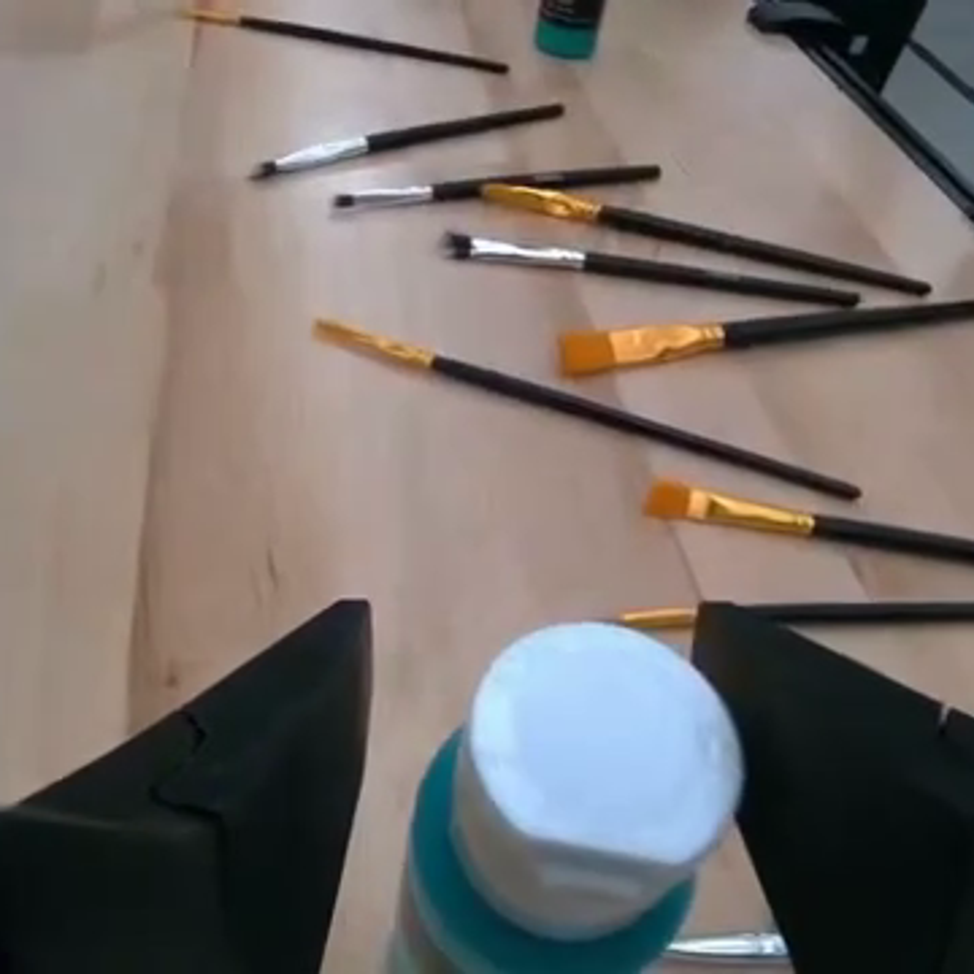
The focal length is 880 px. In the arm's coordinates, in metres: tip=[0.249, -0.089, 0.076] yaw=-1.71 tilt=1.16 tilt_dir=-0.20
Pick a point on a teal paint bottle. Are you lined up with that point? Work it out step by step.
Teal paint bottle: pixel (580, 783)
Going straight down, the gripper lands at: (457, 906)
Error right in the image ≈ 0.000 m
Error up in the image ≈ -0.026 m, after correcting for the viewing angle (in raw pixels, the point is above the landing spot)
Image right, in the arm's axes = (cos(yaw), sin(yaw)) = (cos(-1.71), sin(-1.71)) = (-0.139, -0.990)
Image up, in the arm's axes = (-sin(yaw), cos(yaw)) = (0.990, -0.139)
Move = error right × image right + error up × image up = 0.000 × (-0.139, -0.990) + (-0.026) × (0.990, -0.139) = (-0.026, 0.004) m
New position = tip + move = (0.249, -0.089) + (-0.026, 0.004) = (0.223, -0.085) m
Distance to move = √((-0.026)² + 0.004²) = 0.026 m
Lined up (within 0.02 m)? 0.026 ≥ 0.02, so no
